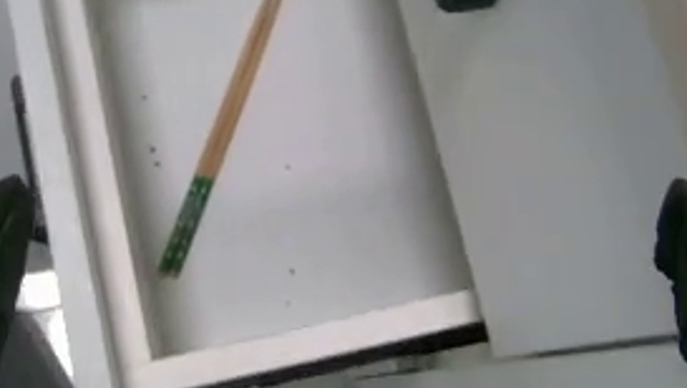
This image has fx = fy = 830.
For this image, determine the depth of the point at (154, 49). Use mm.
The point at (154, 49) sits about 603 millimeters away.
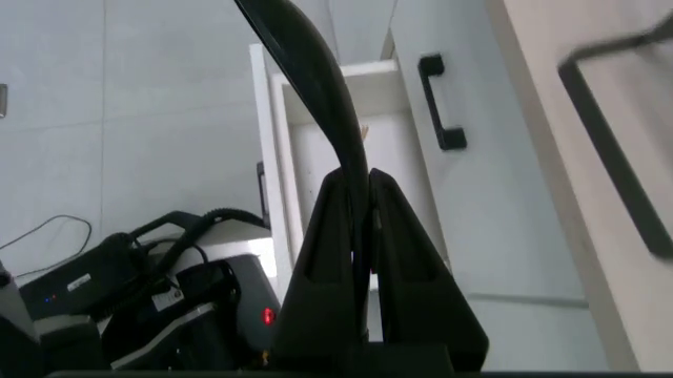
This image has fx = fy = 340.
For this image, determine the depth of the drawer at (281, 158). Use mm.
The drawer at (281, 158) sits about 473 millimeters away.
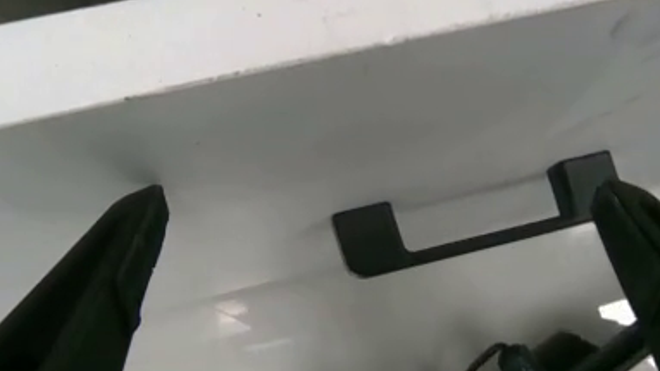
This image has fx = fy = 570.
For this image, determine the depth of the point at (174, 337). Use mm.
The point at (174, 337) sits about 572 millimeters away.
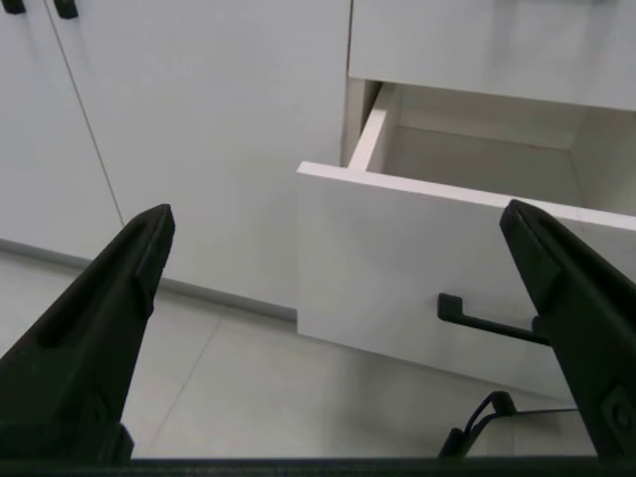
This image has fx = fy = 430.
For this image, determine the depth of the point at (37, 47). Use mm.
The point at (37, 47) sits about 569 millimeters away.
